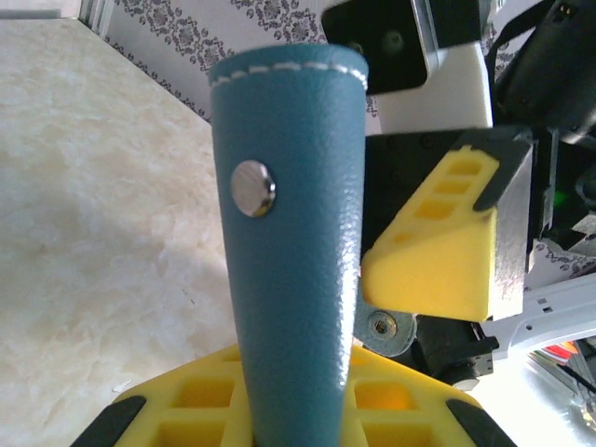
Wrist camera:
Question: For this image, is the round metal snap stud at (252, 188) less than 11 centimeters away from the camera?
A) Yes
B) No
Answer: A)

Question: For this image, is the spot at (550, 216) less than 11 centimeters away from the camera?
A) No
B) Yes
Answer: A)

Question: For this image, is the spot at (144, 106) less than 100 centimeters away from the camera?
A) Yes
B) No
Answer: A)

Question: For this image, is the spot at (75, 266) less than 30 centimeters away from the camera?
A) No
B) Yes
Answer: A)

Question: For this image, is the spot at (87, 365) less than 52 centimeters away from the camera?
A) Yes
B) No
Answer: A)

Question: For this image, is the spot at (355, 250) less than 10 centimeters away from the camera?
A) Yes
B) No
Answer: A)

